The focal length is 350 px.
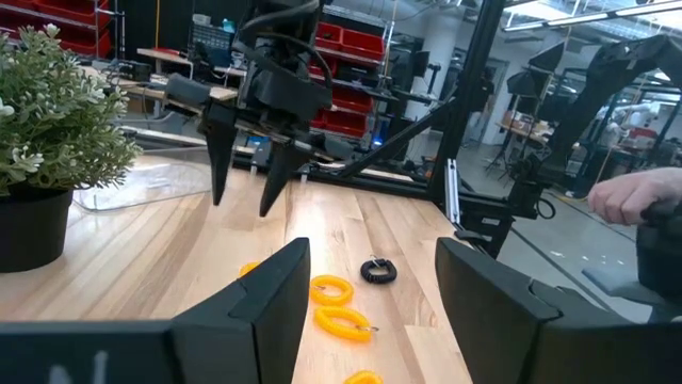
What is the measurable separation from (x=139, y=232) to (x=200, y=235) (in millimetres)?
73

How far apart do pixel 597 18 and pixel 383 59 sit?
285.1 centimetres

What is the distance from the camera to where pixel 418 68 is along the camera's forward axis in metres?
3.88

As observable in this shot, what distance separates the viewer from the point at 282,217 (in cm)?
57.2

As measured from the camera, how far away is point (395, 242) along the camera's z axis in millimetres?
574

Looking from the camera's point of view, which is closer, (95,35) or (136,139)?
(136,139)

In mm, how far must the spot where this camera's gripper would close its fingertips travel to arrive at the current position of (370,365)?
250

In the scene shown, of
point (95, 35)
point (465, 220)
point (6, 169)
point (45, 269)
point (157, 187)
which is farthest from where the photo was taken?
point (95, 35)

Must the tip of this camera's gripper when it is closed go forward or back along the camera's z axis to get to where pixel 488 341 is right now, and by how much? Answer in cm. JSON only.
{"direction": "back", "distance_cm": 3.4}

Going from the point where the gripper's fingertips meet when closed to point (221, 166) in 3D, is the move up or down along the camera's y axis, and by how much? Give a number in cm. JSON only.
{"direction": "up", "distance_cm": 4.5}

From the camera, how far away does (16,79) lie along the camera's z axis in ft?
0.90

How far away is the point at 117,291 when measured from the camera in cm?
33.4

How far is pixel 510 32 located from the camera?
4453 millimetres

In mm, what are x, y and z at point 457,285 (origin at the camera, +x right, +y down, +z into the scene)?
(29, 23, 89)

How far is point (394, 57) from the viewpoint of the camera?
12.638 feet

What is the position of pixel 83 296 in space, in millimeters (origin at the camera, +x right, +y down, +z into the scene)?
(-243, 95, 319)

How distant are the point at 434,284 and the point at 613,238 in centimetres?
463.4

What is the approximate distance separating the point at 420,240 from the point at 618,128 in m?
4.63

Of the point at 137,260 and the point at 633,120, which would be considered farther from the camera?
the point at 633,120

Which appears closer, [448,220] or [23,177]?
[23,177]

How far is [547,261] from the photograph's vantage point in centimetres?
303.1

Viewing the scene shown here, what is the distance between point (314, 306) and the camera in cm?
37.8

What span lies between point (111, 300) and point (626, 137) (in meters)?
5.08

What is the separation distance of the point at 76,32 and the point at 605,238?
6.21m

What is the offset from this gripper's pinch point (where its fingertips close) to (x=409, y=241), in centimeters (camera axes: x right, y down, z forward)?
(10.2, 6.1, 48.1)

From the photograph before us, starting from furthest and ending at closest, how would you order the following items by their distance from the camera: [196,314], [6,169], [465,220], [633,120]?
[633,120] > [465,220] > [6,169] > [196,314]

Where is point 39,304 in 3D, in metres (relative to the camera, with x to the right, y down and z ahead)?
(-0.267, 0.096, 0.300)
